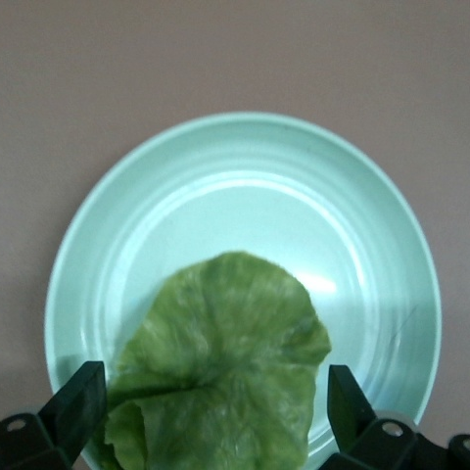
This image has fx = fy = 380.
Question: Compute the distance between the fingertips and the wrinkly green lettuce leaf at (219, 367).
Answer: around 0.021 meters

